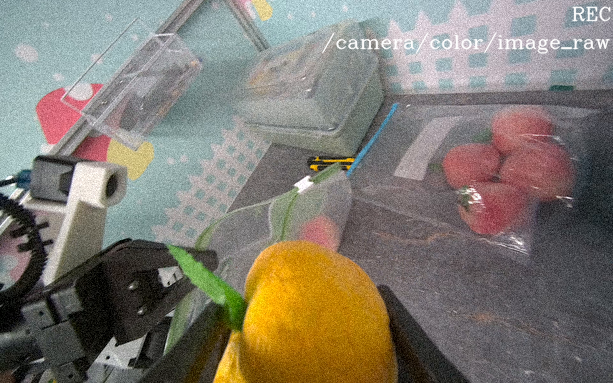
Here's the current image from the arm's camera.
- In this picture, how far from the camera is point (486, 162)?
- 32.2cm
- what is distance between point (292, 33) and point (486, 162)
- 60.2cm
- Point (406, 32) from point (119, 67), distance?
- 66.7cm
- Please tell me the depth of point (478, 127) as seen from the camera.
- 34.4cm
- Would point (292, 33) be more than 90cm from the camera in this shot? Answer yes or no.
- no
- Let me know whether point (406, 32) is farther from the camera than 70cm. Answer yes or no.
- no
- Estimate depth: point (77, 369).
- 14.6cm
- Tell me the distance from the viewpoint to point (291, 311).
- 6.8cm
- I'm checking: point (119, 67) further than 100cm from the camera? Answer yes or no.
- no
